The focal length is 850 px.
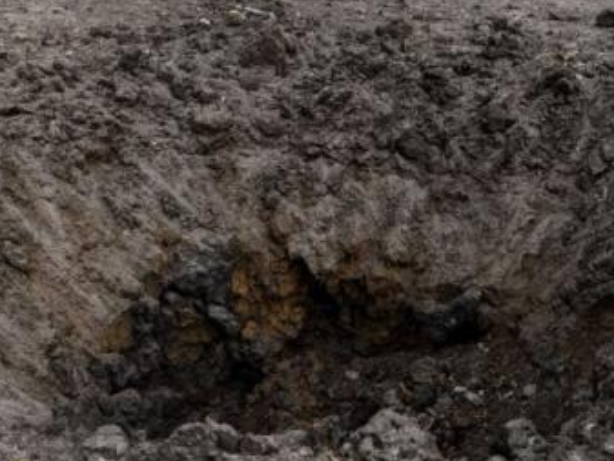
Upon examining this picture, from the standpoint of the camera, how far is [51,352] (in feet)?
16.5

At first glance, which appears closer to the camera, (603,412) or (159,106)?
(603,412)

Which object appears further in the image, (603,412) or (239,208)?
(239,208)

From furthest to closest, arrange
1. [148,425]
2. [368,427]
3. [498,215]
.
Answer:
[498,215]
[148,425]
[368,427]

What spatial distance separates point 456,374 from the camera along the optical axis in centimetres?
552

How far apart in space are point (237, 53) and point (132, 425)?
3.69 m

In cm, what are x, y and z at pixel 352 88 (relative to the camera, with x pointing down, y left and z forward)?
(-117, -37, 692)

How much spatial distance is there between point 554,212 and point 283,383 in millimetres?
2221

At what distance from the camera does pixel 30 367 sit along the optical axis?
15.7 feet

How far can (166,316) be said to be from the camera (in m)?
5.84

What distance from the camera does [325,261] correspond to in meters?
6.28

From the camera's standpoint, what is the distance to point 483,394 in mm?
5266

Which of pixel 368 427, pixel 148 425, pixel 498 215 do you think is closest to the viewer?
pixel 368 427

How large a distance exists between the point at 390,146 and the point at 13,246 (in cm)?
290

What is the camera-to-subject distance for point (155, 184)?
611cm

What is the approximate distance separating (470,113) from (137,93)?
2648mm

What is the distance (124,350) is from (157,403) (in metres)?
0.60

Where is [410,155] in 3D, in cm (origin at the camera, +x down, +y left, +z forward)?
(-58, -80, 652)

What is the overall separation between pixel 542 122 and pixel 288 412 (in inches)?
114

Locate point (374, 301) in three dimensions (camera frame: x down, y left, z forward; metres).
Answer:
(0.52, -0.49, 6.34)

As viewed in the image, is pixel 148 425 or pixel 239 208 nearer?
pixel 148 425

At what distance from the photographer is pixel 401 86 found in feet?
23.1

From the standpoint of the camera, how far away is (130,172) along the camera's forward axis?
610 cm
